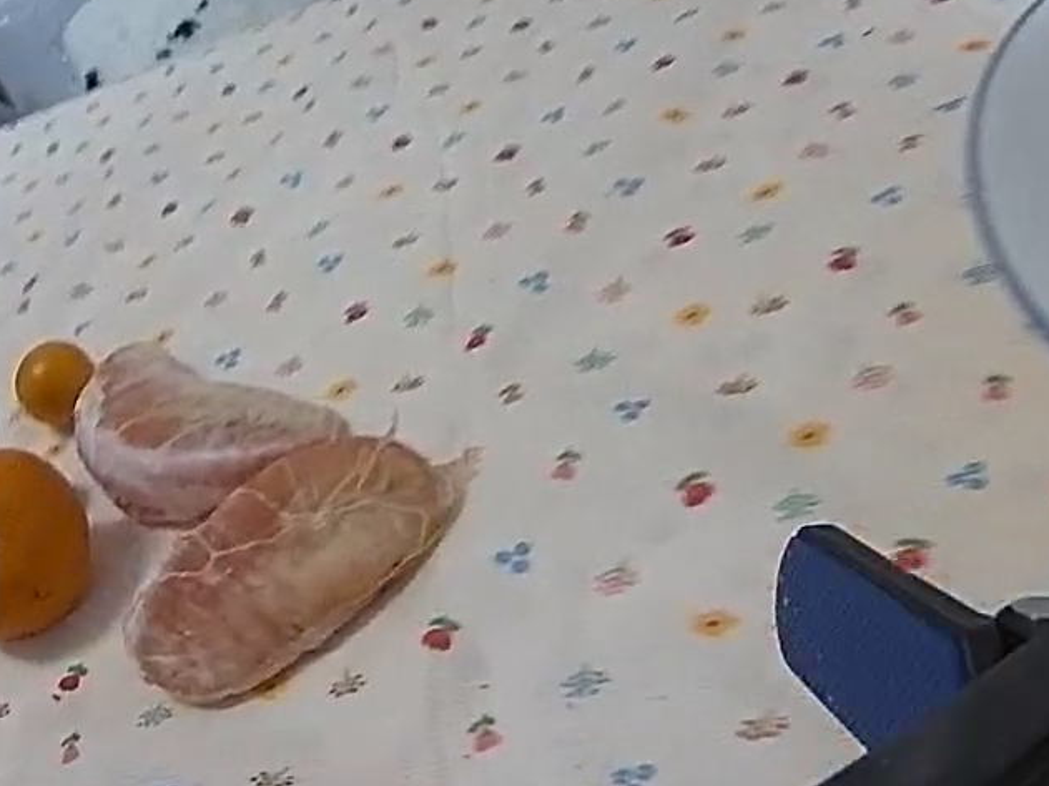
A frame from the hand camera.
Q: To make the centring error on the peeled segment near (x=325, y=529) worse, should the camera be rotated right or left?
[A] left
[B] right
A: [B]
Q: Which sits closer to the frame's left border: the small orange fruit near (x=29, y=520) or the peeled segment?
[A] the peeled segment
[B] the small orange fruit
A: [B]
